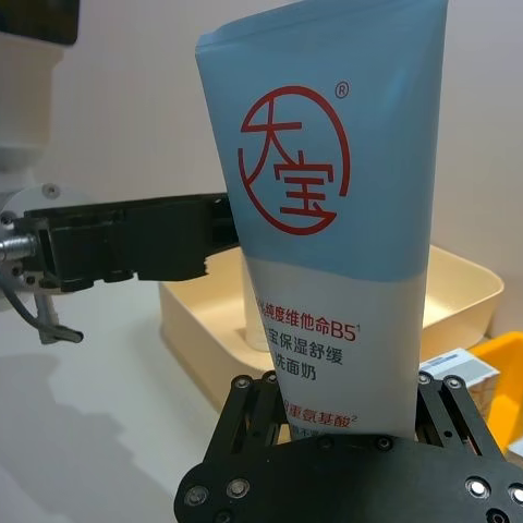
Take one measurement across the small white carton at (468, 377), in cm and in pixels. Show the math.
Real size ≈ 4.4 cm
Endpoints: (439, 355), (493, 396)
Size in the image = sqrt((493 - 439)^2 + (396 - 355)^2) = 68 px
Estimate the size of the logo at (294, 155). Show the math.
Real size ≈ 3.5 cm
Endpoints: (294, 86), (294, 233)
Size in the image = 233 - 86 = 147 px
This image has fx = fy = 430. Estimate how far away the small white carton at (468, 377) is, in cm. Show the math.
Distance from the camera = focal length * real size / size in the image = 430 * 4.4 / 68 = 27.8 cm
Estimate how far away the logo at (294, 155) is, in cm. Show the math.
Distance from the camera = focal length * real size / size in the image = 430 * 3.5 / 147 = 10.2 cm
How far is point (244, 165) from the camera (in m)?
0.110
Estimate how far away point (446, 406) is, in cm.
14.7
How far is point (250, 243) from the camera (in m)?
0.120
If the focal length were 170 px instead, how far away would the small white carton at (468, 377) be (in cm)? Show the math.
Distance from the camera = focal length * real size / size in the image = 170 * 4.4 / 68 = 11.0 cm
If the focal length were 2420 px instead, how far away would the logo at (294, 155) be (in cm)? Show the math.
Distance from the camera = focal length * real size / size in the image = 2420 * 3.5 / 147 = 57.6 cm
